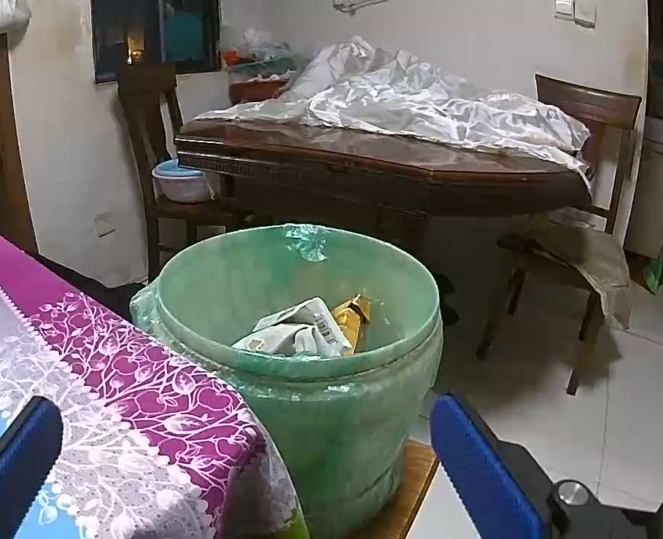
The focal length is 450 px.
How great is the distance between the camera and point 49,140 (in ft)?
4.372

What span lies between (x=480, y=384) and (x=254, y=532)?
1.237 meters

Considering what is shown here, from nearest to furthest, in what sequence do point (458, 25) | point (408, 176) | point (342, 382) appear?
point (342, 382)
point (408, 176)
point (458, 25)

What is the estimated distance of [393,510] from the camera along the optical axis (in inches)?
17.97

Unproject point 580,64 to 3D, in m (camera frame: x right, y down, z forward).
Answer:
(1.011, -0.783, 1.426)

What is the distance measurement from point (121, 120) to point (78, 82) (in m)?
0.260

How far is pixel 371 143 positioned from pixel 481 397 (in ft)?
2.834

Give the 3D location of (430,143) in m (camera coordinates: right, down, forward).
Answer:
(0.219, -0.267, 0.922)

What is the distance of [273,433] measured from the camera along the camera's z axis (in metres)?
0.291

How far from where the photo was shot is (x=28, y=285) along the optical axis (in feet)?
1.131

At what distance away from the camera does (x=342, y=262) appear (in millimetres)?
484

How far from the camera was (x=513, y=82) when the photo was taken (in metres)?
1.596

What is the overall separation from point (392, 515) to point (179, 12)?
216.8cm

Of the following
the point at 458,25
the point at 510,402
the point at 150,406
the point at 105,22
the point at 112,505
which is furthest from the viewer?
the point at 458,25

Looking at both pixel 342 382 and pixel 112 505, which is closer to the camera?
pixel 112 505

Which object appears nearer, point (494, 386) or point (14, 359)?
point (14, 359)

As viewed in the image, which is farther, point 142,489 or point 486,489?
point 142,489

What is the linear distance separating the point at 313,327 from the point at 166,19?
6.399 ft

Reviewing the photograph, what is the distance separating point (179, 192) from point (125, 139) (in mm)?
394

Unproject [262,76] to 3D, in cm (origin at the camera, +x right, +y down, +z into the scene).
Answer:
(-29.6, -90.8, 194.7)

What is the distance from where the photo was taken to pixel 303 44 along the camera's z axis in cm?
202.1

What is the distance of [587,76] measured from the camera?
1.428 metres

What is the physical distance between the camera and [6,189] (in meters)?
1.249
